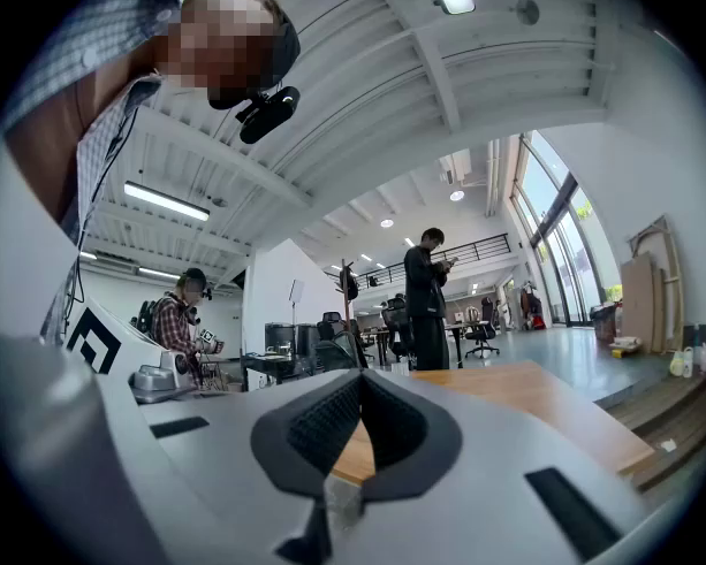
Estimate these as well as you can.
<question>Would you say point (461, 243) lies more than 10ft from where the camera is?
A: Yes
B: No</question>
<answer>A</answer>
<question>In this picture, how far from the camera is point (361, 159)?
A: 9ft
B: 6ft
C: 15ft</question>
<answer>B</answer>
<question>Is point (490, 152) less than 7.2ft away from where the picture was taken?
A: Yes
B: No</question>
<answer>B</answer>
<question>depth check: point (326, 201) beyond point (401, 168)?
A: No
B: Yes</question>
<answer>B</answer>
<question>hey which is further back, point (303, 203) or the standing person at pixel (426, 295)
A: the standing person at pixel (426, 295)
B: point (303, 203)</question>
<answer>B</answer>
